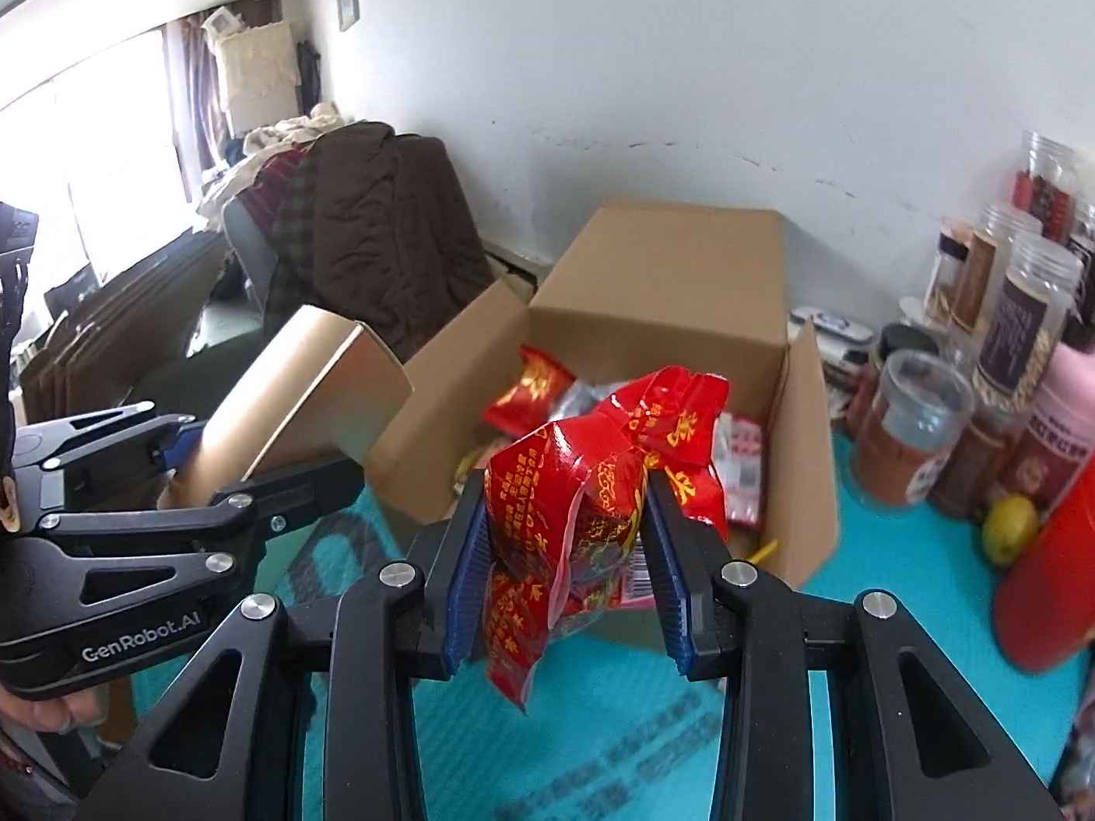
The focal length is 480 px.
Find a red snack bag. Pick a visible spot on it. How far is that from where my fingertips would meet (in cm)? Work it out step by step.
Where the fingertips would meet: at (573, 486), depth ~ 12.9 cm
Red snack bag: at (524, 408), depth ~ 32.8 cm
Forward = object depth - fingertip depth = 32.8 - 12.9 = 19.9 cm
Right of the fingertips ~ -3.2 cm
Down from the fingertips ~ 0.0 cm
Straight-line distance = sqrt(forward**2 + right**2 + down**2) = sqrt(19.9**2 + (-3.2)**2 + 0.0**2) = 20.2 cm
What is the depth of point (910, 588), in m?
0.249
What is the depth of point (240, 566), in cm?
8.4
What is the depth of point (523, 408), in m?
0.328
